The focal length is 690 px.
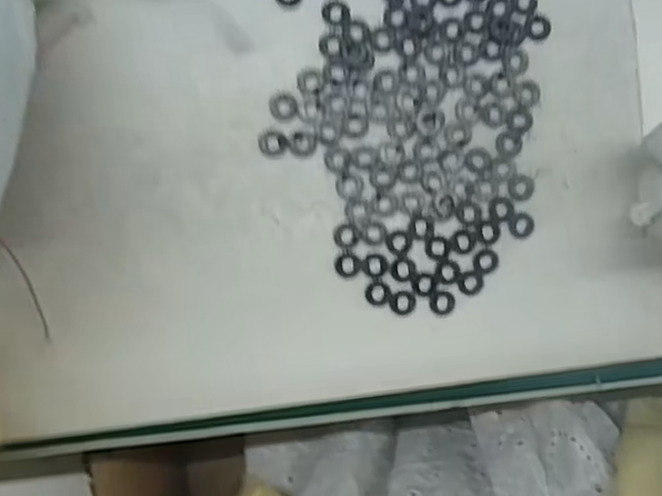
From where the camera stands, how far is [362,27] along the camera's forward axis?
26.8 cm

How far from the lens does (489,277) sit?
0.866 feet

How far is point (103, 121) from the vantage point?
0.889 ft

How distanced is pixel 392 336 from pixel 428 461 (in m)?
0.10

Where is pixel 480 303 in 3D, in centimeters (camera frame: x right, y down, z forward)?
(6.0, 2.2, 26.5)

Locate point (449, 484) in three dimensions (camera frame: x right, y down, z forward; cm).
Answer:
(5.6, 11.2, 31.2)

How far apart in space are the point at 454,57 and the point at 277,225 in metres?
0.09

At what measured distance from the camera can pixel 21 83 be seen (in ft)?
0.74

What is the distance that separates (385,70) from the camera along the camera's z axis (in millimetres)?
267

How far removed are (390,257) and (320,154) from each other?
0.05 m

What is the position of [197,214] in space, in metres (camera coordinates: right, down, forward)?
(-0.047, -0.012, 0.269)

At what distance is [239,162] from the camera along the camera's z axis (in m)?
0.27

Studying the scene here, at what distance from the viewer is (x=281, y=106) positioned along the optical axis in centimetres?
27.0

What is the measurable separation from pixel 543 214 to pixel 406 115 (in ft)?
0.21

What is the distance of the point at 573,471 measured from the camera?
0.863 ft

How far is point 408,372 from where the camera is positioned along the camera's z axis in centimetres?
26.5

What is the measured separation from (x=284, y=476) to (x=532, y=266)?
0.18 m

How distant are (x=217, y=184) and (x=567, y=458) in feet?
0.58
